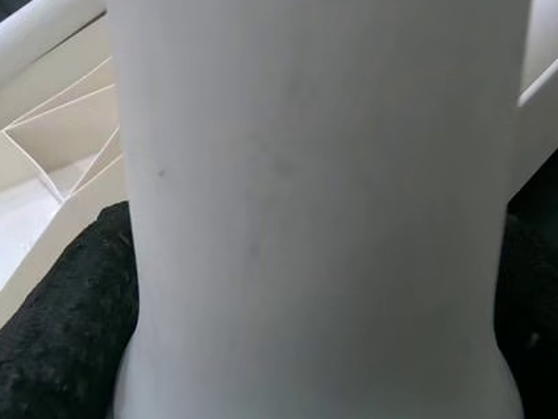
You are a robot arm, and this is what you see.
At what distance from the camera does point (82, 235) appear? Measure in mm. 73 millimeters
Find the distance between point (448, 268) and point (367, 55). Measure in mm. 27 millimeters
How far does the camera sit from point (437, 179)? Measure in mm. 59 millimeters
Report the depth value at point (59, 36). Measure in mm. 330 millimeters
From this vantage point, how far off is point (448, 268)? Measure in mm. 64 millimeters
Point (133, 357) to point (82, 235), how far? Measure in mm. 19 millimeters
